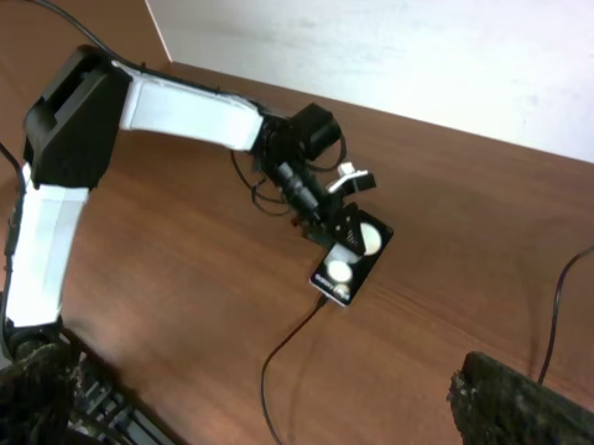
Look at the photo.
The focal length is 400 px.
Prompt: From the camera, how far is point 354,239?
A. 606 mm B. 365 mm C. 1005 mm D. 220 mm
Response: A.

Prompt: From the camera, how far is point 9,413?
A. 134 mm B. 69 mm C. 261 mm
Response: B.

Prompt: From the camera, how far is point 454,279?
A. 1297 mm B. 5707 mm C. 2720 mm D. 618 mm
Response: D.

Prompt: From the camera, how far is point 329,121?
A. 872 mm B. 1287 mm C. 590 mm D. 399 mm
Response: C.

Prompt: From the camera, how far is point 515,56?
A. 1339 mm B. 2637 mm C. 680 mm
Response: C.

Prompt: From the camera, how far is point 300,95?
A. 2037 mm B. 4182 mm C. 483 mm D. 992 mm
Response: D.

